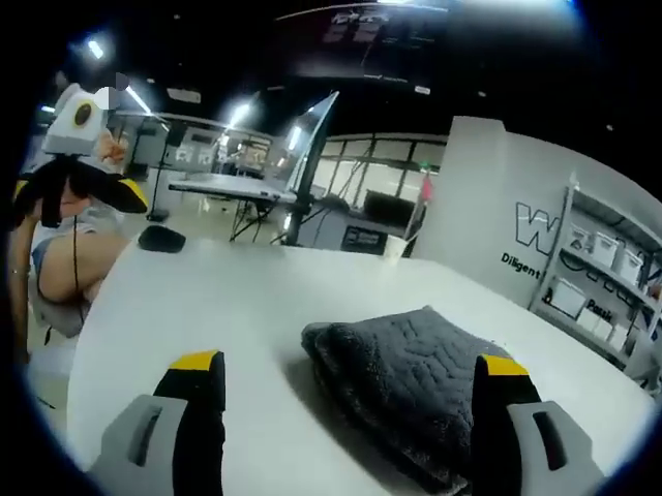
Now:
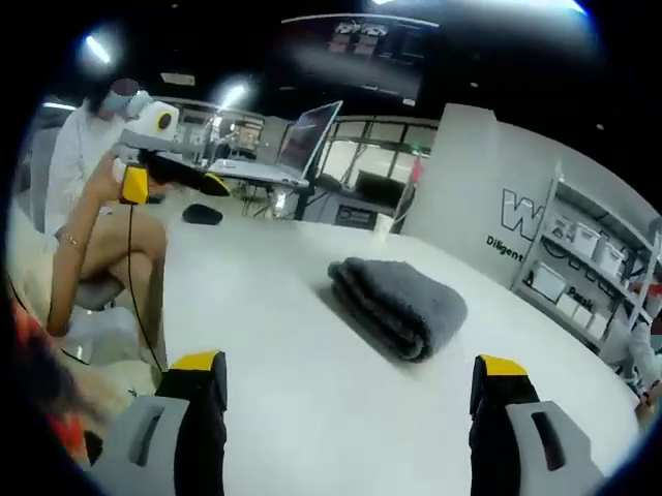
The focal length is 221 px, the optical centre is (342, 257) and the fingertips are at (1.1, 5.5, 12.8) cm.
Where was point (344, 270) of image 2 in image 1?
[325, 346]
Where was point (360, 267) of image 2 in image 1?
[351, 342]
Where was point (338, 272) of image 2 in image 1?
[316, 348]
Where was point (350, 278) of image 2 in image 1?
[333, 364]
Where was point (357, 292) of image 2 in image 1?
[346, 392]
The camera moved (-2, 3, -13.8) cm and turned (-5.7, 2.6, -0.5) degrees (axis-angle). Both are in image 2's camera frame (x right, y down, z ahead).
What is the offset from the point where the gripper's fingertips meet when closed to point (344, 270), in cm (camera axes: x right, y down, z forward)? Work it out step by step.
Same point in image 1: (325, 346)
Lens distortion: small
Corrected for the turn = (325, 346) rotated by (5.7, -2.6, 0.5) degrees = (315, 321)
Shift in y = 321 - 270 = 51 px
Pixels from centre = 321 - 257 = 64 px
Depth = (focal length × move down - pixels from centre × move ahead) / shift = (221 × 3 - 64 × (-13.8)) / 51 = (663 - (-883.2)) / 51 = 1546.2 / 51 = 30.3 cm
Right of the camera = (x - centre x) × depth / focal length = (344 - 342) × 30.3 / 221 = 0.3 cm
Down from the camera = (y - centre y) × depth / focal length = (270 - 257) × 30.3 / 221 = 1.8 cm
From the fingertips = (right, down, depth) - fingertips = (0.3, 1.8, 30.3) - (1.1, 5.5, 12.8) = (-0.8, -3.7, 17.5) cm
Between the fingers? no
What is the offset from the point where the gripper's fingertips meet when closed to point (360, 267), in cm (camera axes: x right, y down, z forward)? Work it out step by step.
Same point in image 1: (351, 342)
Lens distortion: small
Corrected for the turn = (351, 342) rotated by (5.7, -2.6, 0.5) degrees = (340, 318)
Shift in y = 318 - 267 = 51 px
Pixels from centre = 318 - 257 = 61 px
Depth = (focal length × move down - pixels from centre × move ahead) / shift = (221 × 3 - 61 × (-13.8)) / 51 = (663 - (-841.8)) / 51 = 1504.8 / 51 = 29.5 cm
Right of the camera = (x - centre x) × depth / focal length = (360 - 342) × 29.5 / 221 = 2.4 cm
Down from the camera = (y - centre y) × depth / focal length = (267 - 257) × 29.5 / 221 = 1.3 cm
From the fingertips = (right, down, depth) - fingertips = (2.4, 1.3, 29.5) - (1.1, 5.5, 12.8) = (1.3, -4.2, 16.7) cm
Between the fingers? no
